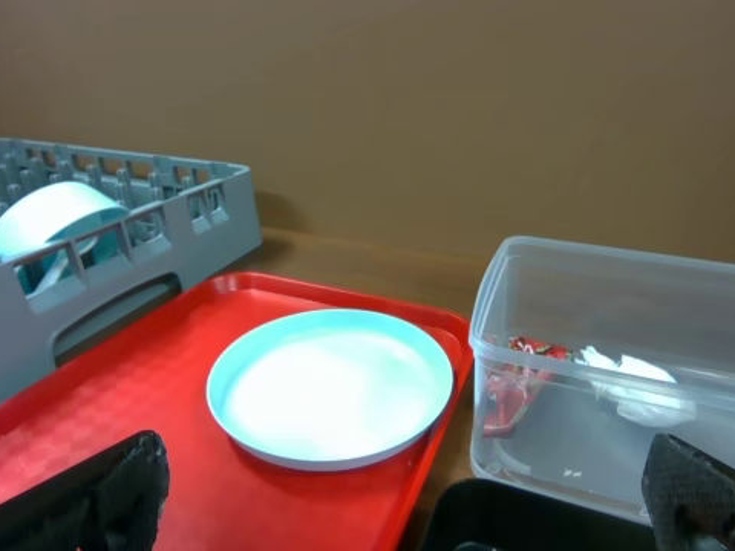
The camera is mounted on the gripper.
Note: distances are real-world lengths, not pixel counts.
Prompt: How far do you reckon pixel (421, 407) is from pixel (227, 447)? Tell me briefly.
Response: My estimate is 13.8 centimetres.

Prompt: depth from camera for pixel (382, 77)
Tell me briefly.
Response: I'd say 58.3 centimetres.

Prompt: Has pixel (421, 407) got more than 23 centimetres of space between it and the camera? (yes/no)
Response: Yes.

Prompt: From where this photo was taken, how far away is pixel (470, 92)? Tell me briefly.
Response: 55.0 centimetres, roughly.

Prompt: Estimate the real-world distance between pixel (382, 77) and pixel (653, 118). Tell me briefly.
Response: Best guess: 30.1 centimetres.

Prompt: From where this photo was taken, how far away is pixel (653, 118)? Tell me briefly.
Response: It's 48.8 centimetres away.

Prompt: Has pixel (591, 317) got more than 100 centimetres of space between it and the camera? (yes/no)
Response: No.

